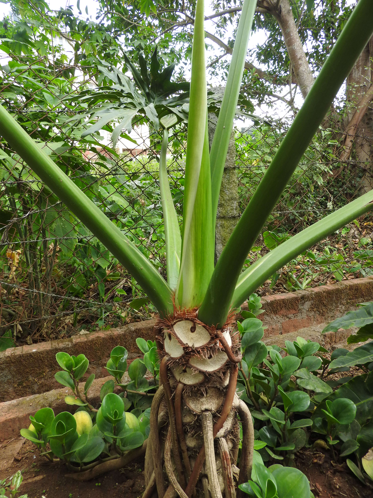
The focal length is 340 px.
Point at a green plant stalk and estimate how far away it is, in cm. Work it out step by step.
Location: (199, 240)
Opposite edges: (191, 306), (206, 115)
Size in pixels = √((206 − 191)² + (306 − 115)²) = 192 px
True size ≈ 29.2 cm
Distance from the camera = focal length × true size ÷ size in pixels = 340 × 29.2 ÷ 192 = 51.7 cm
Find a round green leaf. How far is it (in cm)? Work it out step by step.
Location: (112, 408)
Opposite edges: (111, 392), (113, 424)
Size in pixels = √((113 − 111)² + (424 − 392)²) = 32 px
True size ≈ 5.7 cm
Distance from the camera = focal length × true size ÷ size in pixels = 340 × 5.7 ÷ 32 = 60.6 cm
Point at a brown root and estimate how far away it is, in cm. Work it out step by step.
Location: (172, 420)
Opposite edges: (163, 358), (183, 487)
Size in pixels = √((183 − 163)² + (487 − 358)²) = 131 px
True size ≈ 18.9 cm
Distance from the camera = focal length × true size ÷ size in pixels = 340 × 18.9 ÷ 131 = 49.1 cm
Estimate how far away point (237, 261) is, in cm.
41.1
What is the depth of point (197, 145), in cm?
49.7
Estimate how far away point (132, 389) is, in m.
0.795
